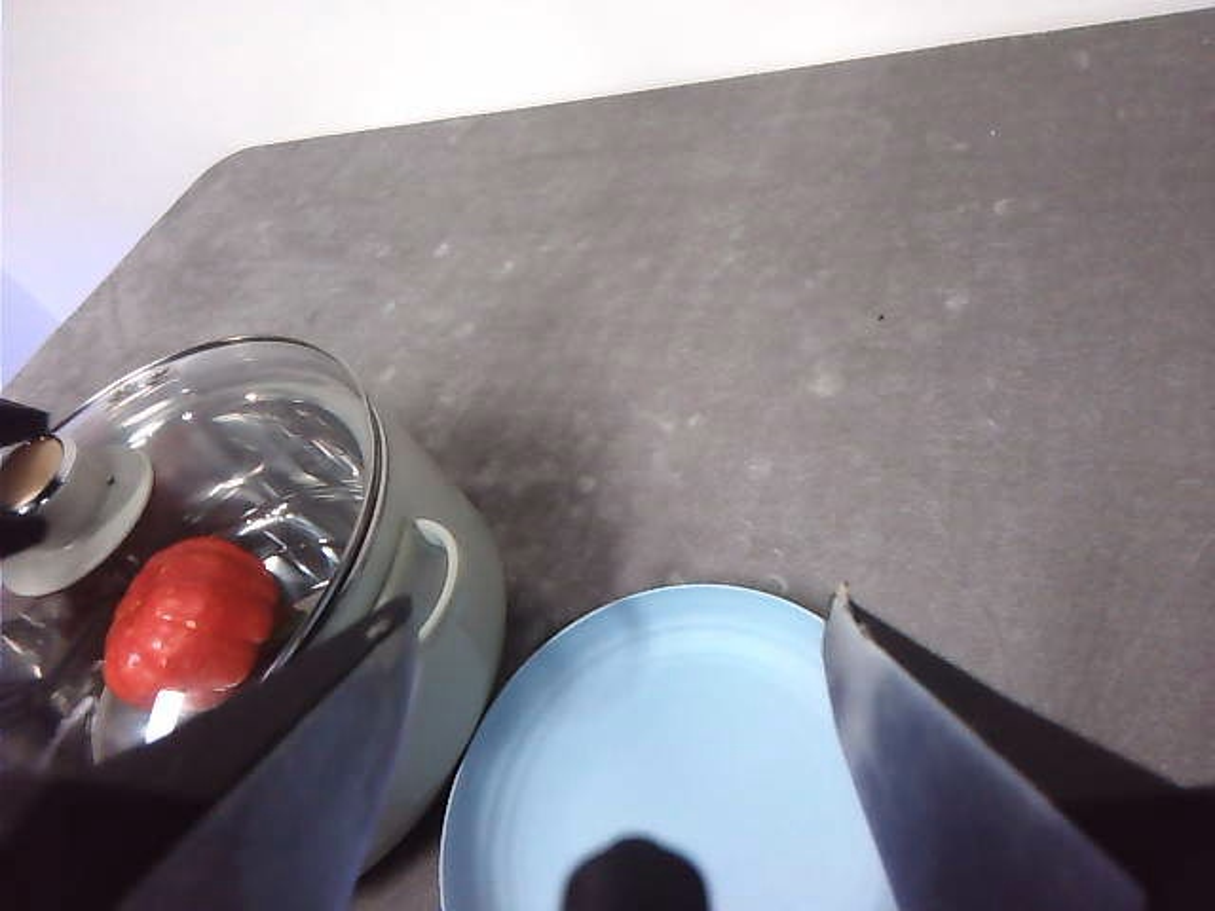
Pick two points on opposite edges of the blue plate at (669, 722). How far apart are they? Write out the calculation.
True size ≈ 10.9 cm
Opposite edges: (667, 589), (667, 847)
Size in the image = 847 − 589 = 258 px
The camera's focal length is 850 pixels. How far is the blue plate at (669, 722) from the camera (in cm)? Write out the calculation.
Distance = focal length × true size ÷ size in the image = 850 × 10.9 ÷ 258 = 35.9 cm
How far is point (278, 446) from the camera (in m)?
0.451
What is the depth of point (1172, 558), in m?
0.353
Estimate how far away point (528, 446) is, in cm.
52.3
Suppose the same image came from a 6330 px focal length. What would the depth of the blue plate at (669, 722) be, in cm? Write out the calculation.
Distance = focal length × true size ÷ size in the image = 6330 × 10.9 ÷ 258 = 267.4 cm
